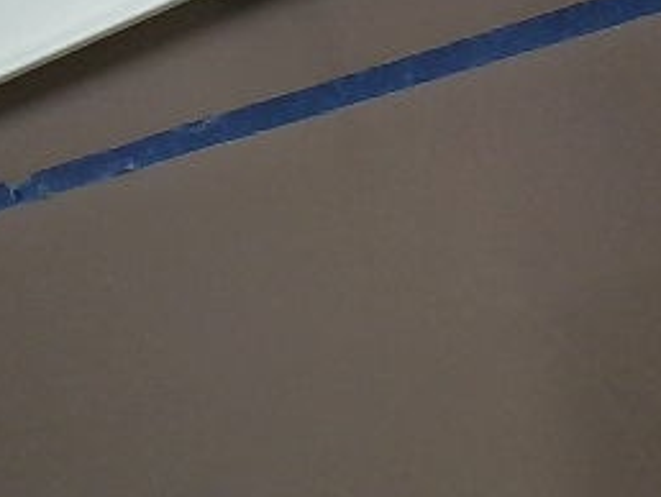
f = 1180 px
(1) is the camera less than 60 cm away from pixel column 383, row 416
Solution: yes
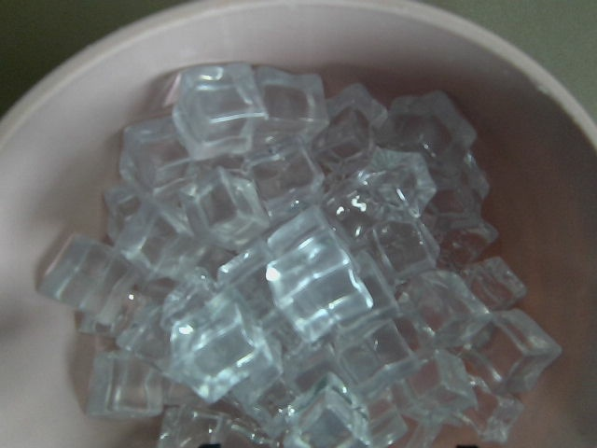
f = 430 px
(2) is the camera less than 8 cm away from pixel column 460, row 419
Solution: no
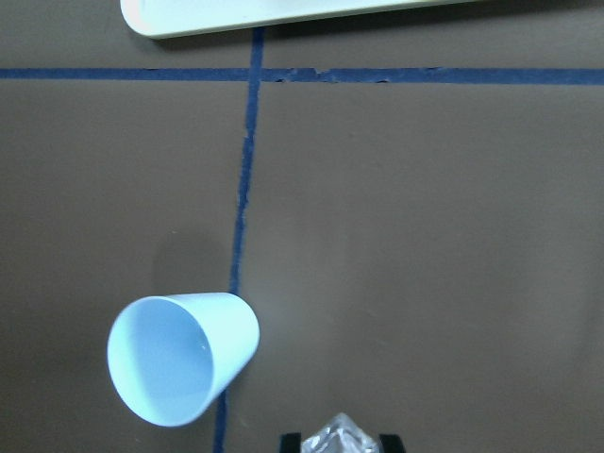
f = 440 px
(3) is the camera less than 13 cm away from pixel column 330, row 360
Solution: no
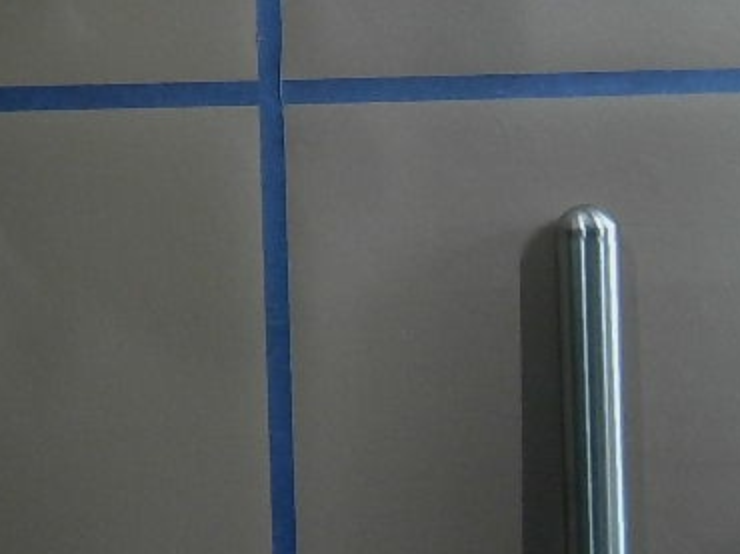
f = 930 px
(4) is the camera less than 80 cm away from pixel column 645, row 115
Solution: yes
